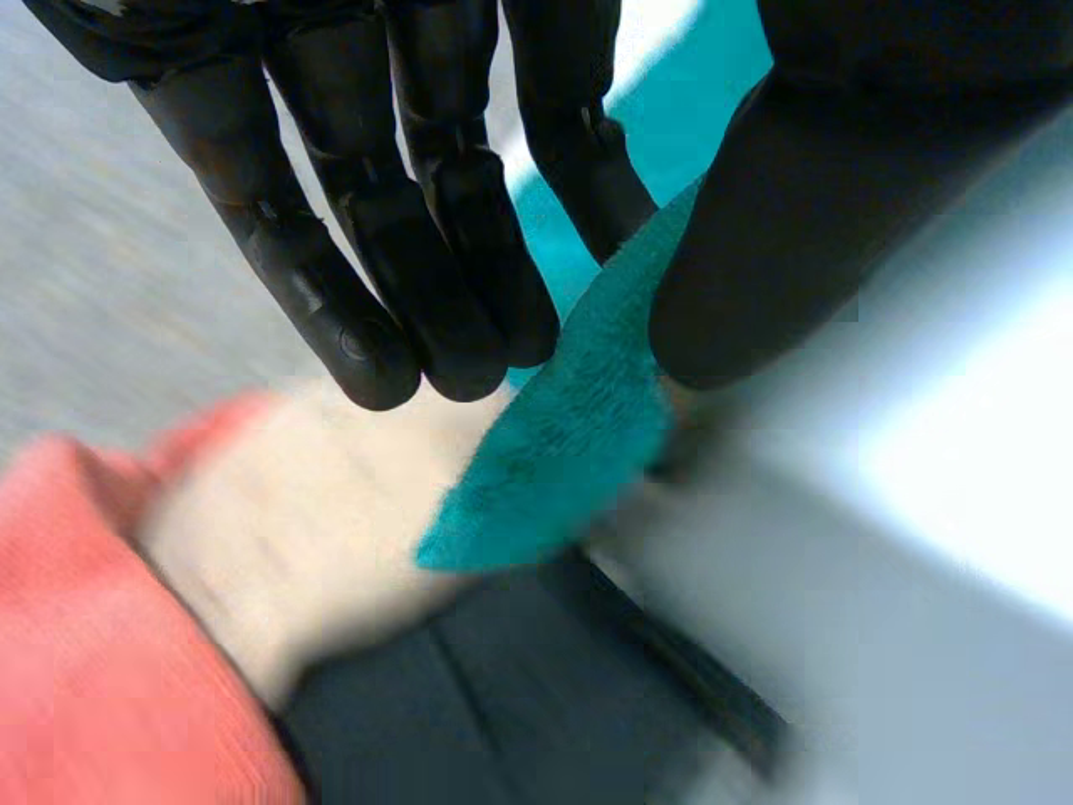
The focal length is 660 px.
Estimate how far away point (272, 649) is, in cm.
21.8
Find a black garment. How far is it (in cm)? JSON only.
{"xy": [503, 705], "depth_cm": 19.7}
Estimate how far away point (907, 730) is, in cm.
16.0
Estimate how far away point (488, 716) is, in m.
0.197
